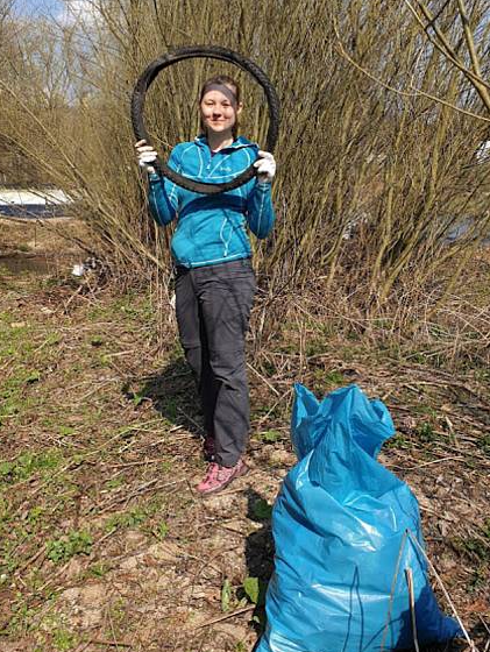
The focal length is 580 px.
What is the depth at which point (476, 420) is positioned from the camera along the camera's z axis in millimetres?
3364

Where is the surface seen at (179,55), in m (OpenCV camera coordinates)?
(-0.33, -1.36, 2.86)

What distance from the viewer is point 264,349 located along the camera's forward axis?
4174 millimetres

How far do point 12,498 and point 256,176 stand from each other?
194cm

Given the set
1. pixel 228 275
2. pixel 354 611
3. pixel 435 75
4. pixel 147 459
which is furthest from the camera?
pixel 435 75

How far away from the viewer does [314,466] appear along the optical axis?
1.78m

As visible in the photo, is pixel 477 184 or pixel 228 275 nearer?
pixel 228 275

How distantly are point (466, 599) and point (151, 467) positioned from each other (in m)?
1.60

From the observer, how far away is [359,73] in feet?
14.8

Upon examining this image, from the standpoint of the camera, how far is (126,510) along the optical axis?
270cm

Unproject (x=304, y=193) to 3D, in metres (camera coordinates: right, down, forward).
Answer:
(0.51, -1.15, 5.00)

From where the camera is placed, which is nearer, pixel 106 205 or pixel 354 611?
pixel 354 611

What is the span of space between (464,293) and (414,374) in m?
1.86

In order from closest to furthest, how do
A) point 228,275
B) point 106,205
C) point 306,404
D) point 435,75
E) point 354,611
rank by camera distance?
point 354,611, point 306,404, point 228,275, point 435,75, point 106,205

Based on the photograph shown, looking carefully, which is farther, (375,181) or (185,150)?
(375,181)

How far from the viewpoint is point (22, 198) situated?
8706 mm

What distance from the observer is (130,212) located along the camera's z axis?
22.3 ft

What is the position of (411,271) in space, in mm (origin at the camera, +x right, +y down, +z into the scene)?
(1509, -497, 5326)

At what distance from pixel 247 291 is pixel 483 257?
402 centimetres

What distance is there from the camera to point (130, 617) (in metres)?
2.10

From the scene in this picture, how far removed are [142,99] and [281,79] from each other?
2074 millimetres

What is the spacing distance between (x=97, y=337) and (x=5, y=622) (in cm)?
321

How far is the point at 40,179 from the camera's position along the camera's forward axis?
23.6 feet
